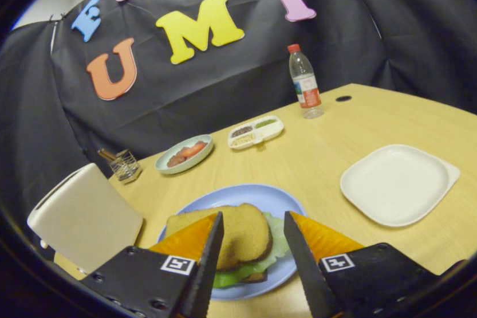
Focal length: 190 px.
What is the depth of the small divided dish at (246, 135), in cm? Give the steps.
Real size: about 16.7 cm
Opposite edges: (227, 142), (282, 122)
Apparent size = sqrt((282 - 227)^2 + (142 - 122)^2) = 59 px
Depth = focal length * real size / apparent size = 190 * 16.7 / 59 = 53.8 cm
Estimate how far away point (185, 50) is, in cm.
71.0
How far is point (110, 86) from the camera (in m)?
0.676
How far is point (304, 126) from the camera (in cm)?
48.8
